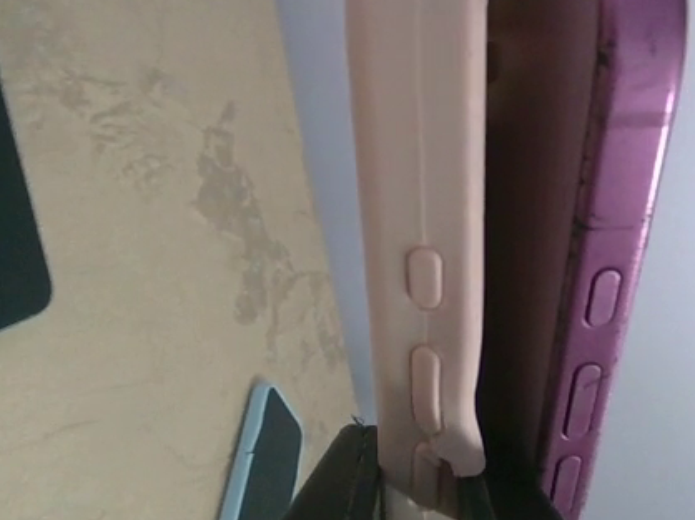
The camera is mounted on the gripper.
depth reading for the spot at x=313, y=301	630 mm.
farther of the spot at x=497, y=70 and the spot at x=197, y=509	The spot at x=197, y=509.
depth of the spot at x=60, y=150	321 mm.
